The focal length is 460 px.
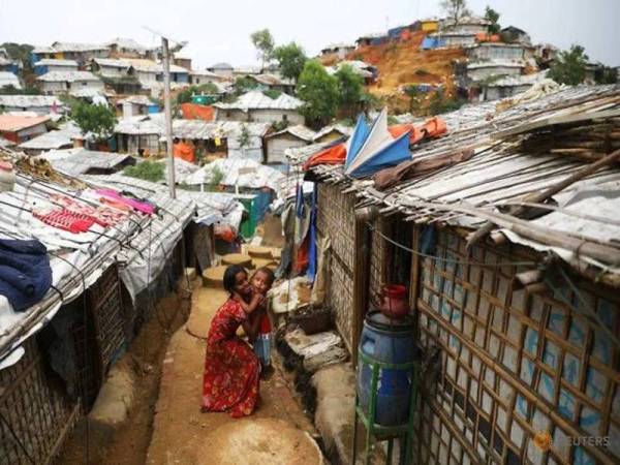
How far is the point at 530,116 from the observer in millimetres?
7766

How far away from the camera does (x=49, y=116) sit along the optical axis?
155 feet

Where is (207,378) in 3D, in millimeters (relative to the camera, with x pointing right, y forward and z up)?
(-1654, 7332, -2352)

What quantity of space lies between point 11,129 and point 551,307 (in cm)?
4764

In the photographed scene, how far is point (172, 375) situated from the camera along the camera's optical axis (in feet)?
28.7

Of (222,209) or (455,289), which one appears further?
(222,209)

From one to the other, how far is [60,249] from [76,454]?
3.00 metres

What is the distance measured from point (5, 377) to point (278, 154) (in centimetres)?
3417

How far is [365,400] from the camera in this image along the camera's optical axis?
493 cm

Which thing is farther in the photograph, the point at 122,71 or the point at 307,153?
the point at 122,71

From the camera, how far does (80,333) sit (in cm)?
714

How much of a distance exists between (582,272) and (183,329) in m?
10.1

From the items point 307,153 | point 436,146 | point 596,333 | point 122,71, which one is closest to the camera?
point 596,333

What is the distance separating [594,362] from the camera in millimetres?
2711

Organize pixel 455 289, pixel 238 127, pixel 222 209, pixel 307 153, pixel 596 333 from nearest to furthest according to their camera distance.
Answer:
pixel 596 333 < pixel 455 289 < pixel 307 153 < pixel 222 209 < pixel 238 127

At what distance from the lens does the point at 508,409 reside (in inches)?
143

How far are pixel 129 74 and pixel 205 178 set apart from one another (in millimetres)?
42683

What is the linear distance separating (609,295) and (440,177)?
114 inches

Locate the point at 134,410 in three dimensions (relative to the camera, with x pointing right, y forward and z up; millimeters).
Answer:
(-2984, 7766, -3037)

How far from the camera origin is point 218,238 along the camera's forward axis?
19.2 meters

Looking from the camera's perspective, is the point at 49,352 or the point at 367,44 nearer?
the point at 49,352

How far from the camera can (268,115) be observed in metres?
41.0

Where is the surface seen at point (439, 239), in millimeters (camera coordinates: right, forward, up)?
(1359, 4777, -70)
